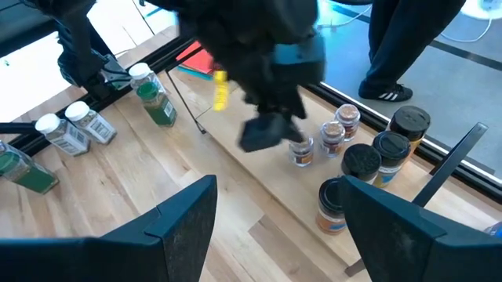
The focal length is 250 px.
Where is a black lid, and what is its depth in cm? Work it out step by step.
Location: (391, 143)
Edges: (385, 131), (400, 164)
Size in pixels = √((400 - 385)² + (164 - 131)²) = 36 px
Real size ≈ 4.5 cm
Depth = focal length · real size / size in pixels = 250 · 4.5 / 36 = 31.2 cm
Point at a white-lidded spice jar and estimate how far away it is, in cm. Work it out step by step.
Location: (86, 118)
Edges: (83, 131), (97, 113)
Size in pixels = √((97 - 83)² + (131 - 113)²) = 23 px
Real size ≈ 4.9 cm
Depth = focal length · real size / size in pixels = 250 · 4.9 / 23 = 53.3 cm
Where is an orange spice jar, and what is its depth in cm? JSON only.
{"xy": [330, 218], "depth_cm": 31.5}
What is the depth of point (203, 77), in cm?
68.8
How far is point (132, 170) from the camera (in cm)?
55.2
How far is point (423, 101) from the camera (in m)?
1.464
